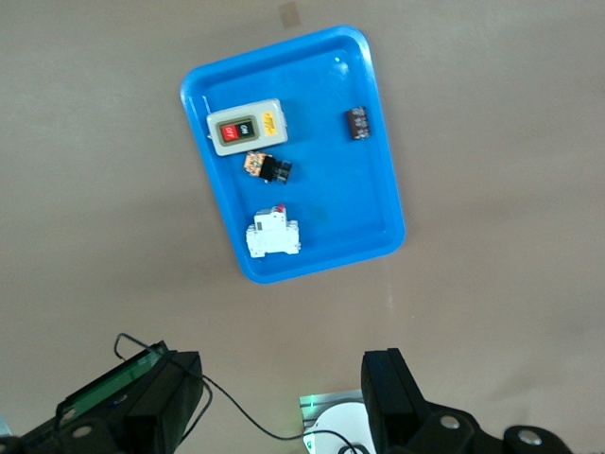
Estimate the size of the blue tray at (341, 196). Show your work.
Real span ≈ 32.9 cm
Opposite edges: (267, 47), (331, 267)
Apparent span = √((331 - 267)² + (267 - 47)²) = 229 px
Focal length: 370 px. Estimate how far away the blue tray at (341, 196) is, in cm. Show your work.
Depth = focal length · real span / apparent span = 370 · 32.9 / 229 = 53.2 cm
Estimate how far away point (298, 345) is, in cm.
66.2
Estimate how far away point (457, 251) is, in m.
0.60
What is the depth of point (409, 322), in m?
0.65
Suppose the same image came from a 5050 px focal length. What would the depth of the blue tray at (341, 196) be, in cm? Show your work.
Depth = focal length · real span / apparent span = 5050 · 32.9 / 229 = 725.5 cm
